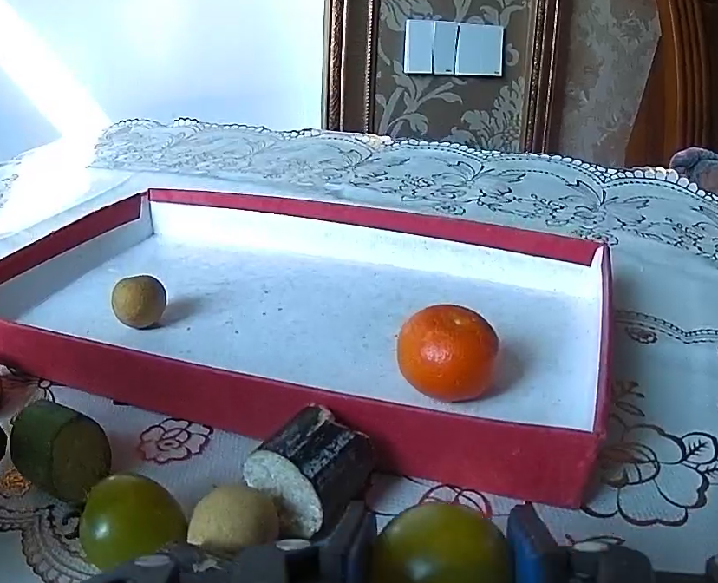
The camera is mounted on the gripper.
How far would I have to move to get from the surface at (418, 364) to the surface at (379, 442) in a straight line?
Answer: Roughly 4.7 cm in a straight line.
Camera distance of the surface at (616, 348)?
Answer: It's about 31.0 cm away.
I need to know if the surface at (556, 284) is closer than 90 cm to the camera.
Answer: yes
